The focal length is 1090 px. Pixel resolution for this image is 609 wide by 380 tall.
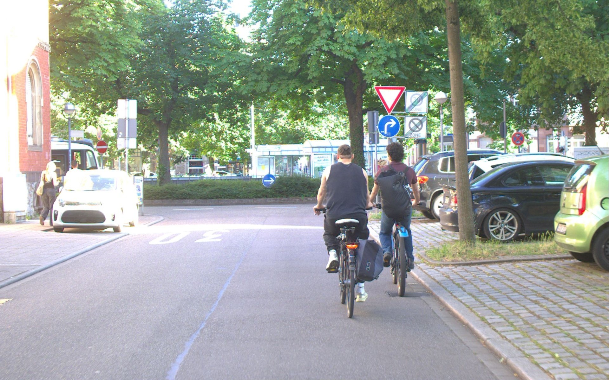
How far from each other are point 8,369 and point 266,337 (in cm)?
233

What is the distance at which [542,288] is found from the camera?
12.5 meters

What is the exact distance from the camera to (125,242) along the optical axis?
74.8ft

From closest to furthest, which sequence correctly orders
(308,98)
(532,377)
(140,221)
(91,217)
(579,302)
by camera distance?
1. (532,377)
2. (579,302)
3. (91,217)
4. (140,221)
5. (308,98)

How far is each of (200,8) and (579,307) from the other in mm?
36799

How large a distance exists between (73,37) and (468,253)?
26.7m

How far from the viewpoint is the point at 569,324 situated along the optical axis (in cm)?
990

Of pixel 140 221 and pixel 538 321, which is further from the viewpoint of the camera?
pixel 140 221

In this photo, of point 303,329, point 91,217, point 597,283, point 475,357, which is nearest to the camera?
point 475,357

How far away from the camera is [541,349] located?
342 inches

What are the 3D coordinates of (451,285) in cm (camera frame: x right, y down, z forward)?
(184, 122, 1339)

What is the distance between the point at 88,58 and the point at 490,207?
23812 millimetres

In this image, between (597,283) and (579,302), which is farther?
(597,283)

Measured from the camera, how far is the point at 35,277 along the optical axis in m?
15.9

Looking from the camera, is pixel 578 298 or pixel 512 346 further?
pixel 578 298

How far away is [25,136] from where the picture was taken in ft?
99.7

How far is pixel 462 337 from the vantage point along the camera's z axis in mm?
9825

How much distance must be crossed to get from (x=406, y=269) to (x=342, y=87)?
34330mm

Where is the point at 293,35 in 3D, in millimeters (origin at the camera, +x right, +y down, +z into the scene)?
(-347, -5949, 43128)

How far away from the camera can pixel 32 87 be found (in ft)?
102

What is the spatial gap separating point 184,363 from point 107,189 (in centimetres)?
1833

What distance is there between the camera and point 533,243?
54.6 feet

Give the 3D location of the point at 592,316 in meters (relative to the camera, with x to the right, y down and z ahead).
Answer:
(2.70, 1.21, 10.11)
